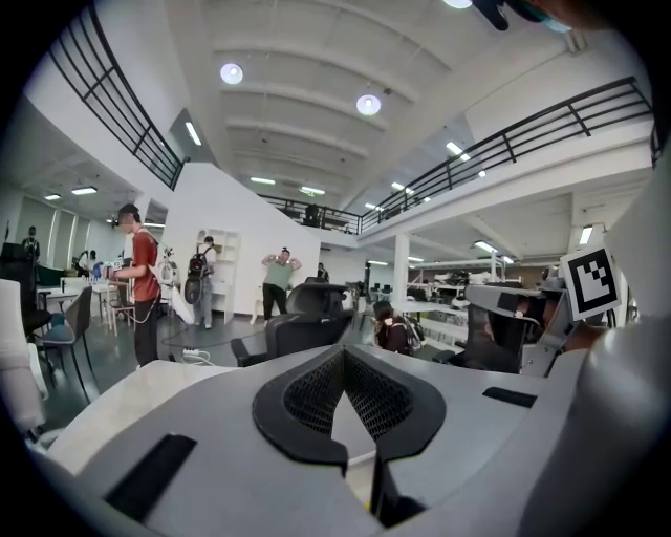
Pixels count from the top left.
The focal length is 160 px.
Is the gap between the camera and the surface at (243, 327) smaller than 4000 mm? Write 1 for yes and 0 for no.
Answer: 1
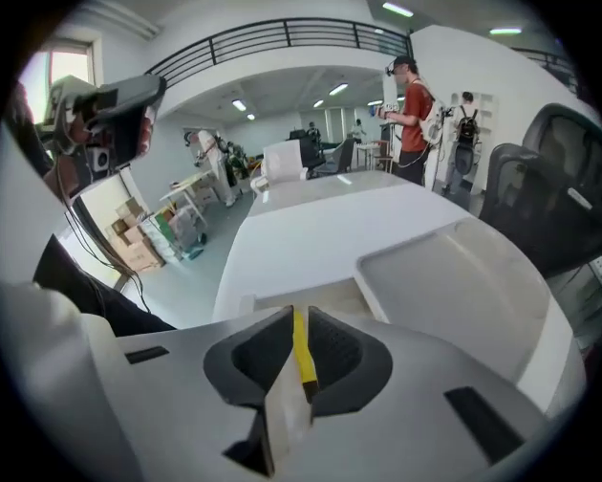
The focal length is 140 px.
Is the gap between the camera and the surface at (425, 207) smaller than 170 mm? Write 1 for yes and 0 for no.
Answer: 0
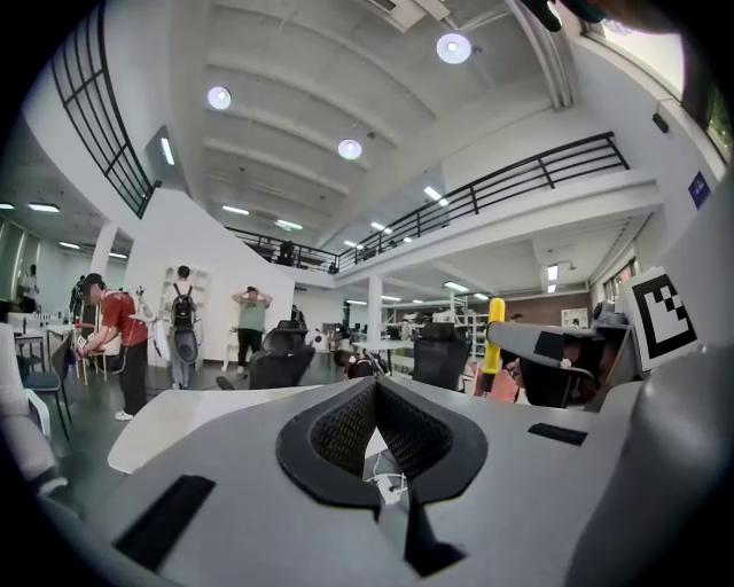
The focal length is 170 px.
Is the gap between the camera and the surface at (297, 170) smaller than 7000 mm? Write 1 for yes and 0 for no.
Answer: 1
